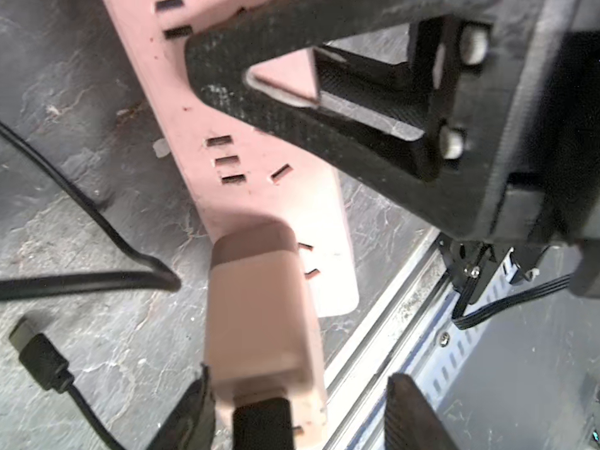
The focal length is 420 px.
farther from camera (point (500,443) vs point (35,4)) - Point (500,443)
point (343,253) to point (451,401) straight line - 10.2 inches
measured depth of point (14,65) - 4.6 inches
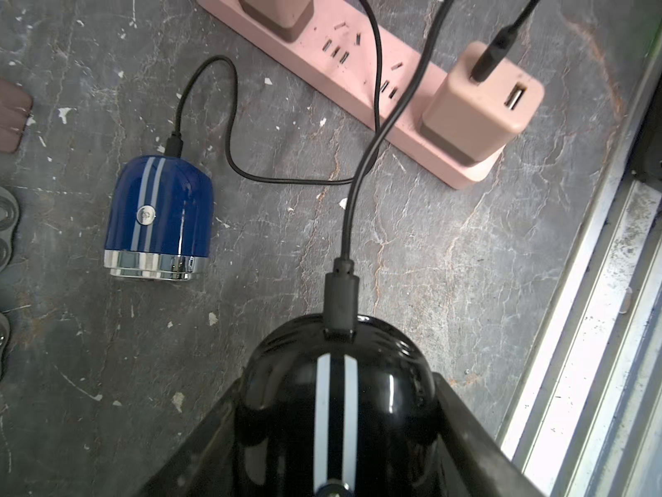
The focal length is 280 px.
point (167,230) to point (431,165) straight line - 6.3 inches
measured depth of point (289,177) - 7.3 inches
